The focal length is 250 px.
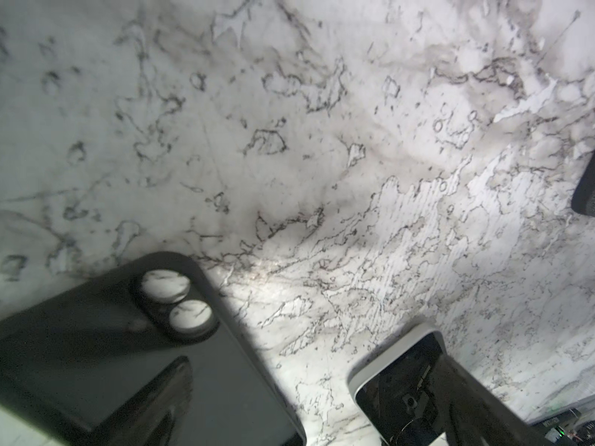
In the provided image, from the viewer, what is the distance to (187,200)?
9.3 centimetres

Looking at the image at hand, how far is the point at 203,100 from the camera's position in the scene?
85mm

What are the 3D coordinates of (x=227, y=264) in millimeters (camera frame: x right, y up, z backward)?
(-29, -17, -106)

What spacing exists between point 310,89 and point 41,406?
15.0 centimetres

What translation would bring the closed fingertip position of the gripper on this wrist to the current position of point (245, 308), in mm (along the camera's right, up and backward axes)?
(-28, 16, -23)

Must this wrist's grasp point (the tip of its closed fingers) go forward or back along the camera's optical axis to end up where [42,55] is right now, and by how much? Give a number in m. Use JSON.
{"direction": "back", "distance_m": 0.022}

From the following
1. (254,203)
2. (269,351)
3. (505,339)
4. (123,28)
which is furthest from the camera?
(505,339)

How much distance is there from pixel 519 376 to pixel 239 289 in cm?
33.8

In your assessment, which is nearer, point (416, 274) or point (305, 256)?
point (305, 256)

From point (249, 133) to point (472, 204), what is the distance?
0.134 metres

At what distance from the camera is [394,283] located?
14.4 centimetres

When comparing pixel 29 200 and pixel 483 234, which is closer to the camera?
pixel 29 200

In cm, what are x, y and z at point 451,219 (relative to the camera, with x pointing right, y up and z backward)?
(9.1, 0.2, -14.2)

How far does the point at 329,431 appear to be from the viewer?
6.70 inches

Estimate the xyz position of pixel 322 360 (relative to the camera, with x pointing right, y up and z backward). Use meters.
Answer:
(0.015, -0.076, -0.144)

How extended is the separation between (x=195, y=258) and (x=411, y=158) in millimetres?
107

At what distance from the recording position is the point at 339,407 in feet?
0.543

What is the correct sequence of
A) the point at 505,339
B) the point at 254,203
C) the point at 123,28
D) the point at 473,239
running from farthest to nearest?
the point at 505,339 > the point at 473,239 > the point at 254,203 > the point at 123,28

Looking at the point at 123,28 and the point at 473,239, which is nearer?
the point at 123,28

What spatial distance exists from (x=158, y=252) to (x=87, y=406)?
2.78 inches

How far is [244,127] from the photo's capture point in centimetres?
9.1

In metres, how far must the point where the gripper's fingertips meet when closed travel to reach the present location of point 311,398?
0.077

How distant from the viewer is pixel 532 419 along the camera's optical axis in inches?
13.16

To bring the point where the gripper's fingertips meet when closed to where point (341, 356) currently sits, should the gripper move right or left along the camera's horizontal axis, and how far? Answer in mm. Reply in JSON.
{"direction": "right", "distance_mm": 23}

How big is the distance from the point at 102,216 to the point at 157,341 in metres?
0.052

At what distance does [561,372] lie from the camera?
311 millimetres

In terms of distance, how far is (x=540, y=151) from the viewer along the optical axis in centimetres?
15.0
